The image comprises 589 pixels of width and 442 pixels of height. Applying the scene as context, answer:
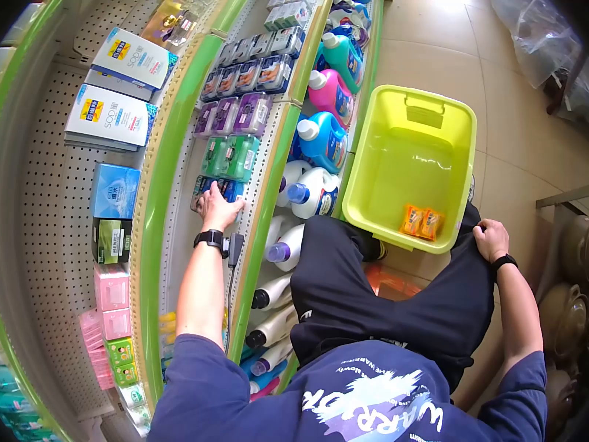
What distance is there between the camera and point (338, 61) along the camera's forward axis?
654mm

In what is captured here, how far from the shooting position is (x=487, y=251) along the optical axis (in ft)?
1.13

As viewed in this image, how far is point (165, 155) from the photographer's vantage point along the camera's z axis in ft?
0.88

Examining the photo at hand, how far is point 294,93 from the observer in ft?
1.66

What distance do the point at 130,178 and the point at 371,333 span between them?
0.49m

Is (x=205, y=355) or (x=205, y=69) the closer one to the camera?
(x=205, y=355)

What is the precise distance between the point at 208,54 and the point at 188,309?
0.40 meters

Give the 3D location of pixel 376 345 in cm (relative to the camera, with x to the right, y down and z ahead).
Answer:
(13.6, 20.3, 31.5)

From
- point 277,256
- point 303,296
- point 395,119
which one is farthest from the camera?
point 395,119

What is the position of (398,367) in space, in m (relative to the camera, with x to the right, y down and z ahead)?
(0.156, 0.215, 0.258)

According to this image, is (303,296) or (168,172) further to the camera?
(303,296)

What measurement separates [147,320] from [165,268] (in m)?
0.44

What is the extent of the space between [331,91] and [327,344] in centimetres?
70.2

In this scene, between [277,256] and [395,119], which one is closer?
[277,256]

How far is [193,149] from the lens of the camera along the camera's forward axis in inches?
26.22

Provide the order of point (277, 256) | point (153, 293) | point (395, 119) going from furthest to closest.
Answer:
point (395, 119) > point (277, 256) > point (153, 293)

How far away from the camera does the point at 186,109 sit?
0.27m

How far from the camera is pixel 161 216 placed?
0.28 m

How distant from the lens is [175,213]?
0.69 meters

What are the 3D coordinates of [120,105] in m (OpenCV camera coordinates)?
(-0.257, -0.176, 0.229)

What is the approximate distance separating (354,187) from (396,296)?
0.39 m

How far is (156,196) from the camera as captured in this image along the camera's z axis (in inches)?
10.78

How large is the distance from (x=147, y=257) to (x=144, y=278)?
0.117 feet
